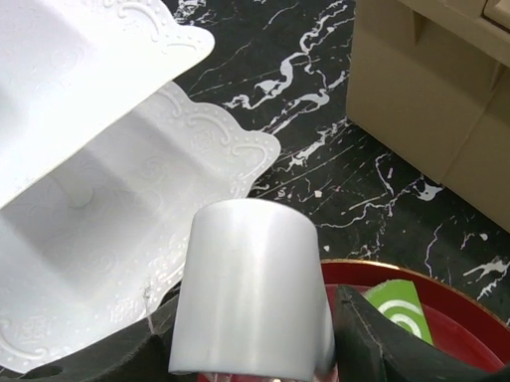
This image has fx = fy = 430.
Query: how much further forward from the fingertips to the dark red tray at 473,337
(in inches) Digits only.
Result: 2.3
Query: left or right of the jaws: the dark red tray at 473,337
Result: right
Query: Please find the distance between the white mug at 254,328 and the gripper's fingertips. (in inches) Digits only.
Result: 2.1
